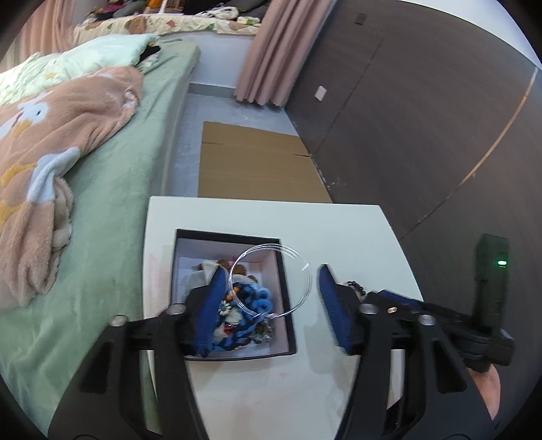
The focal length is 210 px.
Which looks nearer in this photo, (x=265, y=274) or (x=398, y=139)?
(x=265, y=274)

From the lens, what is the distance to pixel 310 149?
4.357 ft

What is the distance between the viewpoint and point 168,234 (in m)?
0.235

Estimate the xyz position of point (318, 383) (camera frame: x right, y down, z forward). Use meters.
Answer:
(0.057, 0.198, 0.184)

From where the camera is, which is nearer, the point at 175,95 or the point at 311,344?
the point at 311,344

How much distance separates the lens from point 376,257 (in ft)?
1.103

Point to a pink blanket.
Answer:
(51, 135)

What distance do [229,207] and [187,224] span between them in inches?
2.67

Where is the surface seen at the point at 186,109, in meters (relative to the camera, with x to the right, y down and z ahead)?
(-0.592, -0.752, 1.227)

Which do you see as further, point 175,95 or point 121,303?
point 175,95

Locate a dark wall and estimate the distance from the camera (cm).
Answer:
[423, 118], 58.2 cm

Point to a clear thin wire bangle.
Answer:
(271, 281)

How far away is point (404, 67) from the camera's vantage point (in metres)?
0.599

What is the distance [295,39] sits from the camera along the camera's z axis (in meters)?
1.099

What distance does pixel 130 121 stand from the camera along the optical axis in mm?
338

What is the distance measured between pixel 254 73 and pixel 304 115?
1.593ft

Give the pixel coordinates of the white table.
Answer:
[339, 220]

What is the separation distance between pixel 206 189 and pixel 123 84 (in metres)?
0.605

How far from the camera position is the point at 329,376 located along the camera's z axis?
0.193 meters

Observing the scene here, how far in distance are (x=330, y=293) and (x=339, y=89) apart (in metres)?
1.281

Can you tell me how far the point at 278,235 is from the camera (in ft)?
0.966
